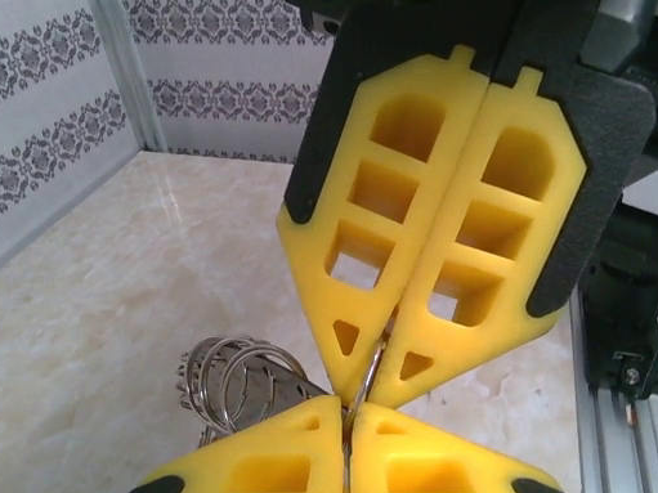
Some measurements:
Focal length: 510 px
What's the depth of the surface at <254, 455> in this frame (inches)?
The depth is 2.9 inches.
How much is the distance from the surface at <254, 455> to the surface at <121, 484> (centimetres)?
Just about 42.1 centimetres.
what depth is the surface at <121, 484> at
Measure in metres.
I'd say 0.424 metres.
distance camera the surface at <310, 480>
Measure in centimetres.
The surface at <310, 480> sits about 6.6 centimetres away.
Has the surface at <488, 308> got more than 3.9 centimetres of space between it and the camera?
Yep
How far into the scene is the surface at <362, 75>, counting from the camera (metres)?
Somewhere near 0.087 metres.
